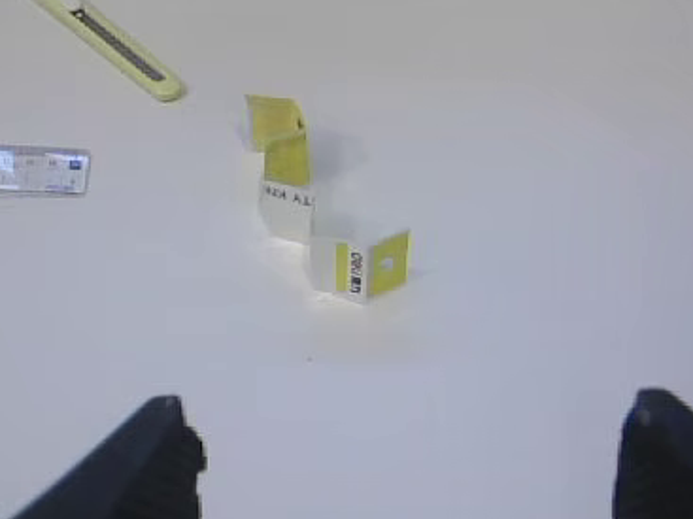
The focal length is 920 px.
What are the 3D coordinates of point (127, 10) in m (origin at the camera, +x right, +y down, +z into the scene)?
(-0.122, -0.140, 0.528)

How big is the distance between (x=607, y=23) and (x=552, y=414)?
26.4 cm

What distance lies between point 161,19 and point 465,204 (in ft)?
0.684

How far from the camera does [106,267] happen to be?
16.53 inches

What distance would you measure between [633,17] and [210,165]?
0.267 m

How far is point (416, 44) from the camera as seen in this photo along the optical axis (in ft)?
1.700

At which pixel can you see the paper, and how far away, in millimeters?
(287, 208), 410 millimeters

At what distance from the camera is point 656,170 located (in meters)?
0.462

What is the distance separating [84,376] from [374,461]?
0.123m

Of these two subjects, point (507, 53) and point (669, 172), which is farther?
point (507, 53)

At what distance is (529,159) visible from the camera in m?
0.465

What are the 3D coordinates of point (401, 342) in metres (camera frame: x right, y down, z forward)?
(0.024, 0.036, 0.398)

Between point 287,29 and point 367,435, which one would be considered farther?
point 287,29

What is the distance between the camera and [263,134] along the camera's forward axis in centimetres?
45.4

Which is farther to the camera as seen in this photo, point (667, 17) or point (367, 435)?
point (667, 17)

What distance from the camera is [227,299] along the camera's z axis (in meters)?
0.411

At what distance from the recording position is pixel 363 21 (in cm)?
52.8

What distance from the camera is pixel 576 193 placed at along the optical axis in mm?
452
